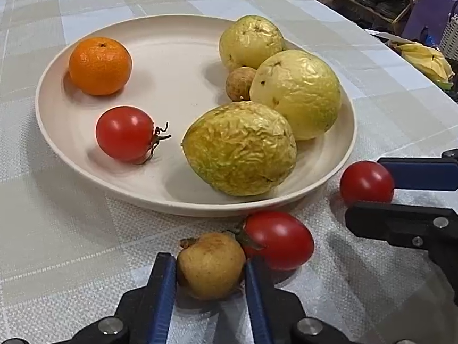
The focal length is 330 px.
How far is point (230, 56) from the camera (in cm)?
22.7
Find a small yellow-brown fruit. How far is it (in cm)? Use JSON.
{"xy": [211, 273], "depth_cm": 11.3}
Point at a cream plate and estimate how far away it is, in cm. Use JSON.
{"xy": [176, 68], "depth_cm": 24.3}
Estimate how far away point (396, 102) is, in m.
0.27
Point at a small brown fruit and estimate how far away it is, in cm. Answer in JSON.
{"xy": [239, 83], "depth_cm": 21.1}
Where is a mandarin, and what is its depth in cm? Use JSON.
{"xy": [100, 66], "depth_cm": 19.6}
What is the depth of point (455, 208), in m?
0.19
